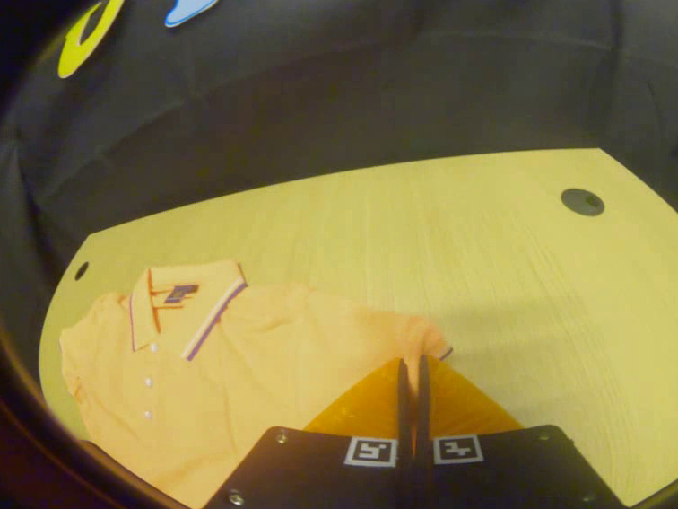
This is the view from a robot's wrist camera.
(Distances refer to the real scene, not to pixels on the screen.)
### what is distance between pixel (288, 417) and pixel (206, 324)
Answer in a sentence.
The distance is about 0.120m.

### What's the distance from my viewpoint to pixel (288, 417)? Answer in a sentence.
Pixel (288, 417) sits about 0.162m away.

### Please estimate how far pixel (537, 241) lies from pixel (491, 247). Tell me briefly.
Roughly 0.044m in a straight line.

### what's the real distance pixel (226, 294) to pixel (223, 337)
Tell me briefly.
0.048m

